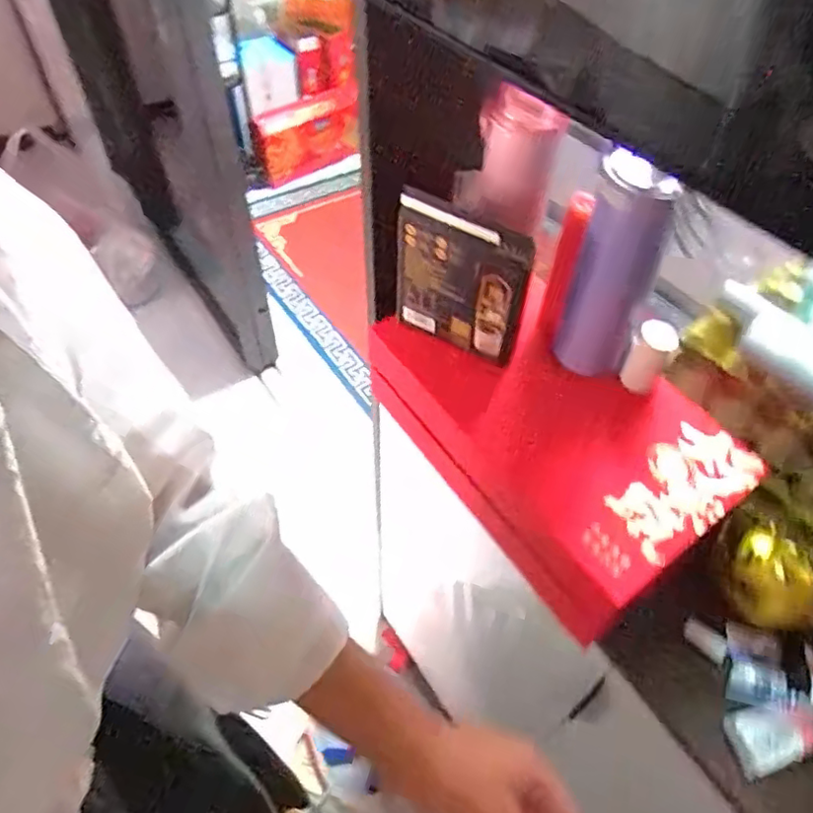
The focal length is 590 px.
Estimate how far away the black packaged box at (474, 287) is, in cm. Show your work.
Endpoints: (405, 187), (503, 365)
Real size ~ 18.7 cm
Size in pixels = sqrt((503 - 405)**2 + (365 - 187)**2) = 203 px
Depth = focal length * real size / size in pixels = 590 * 18.7 / 203 = 54.3 cm
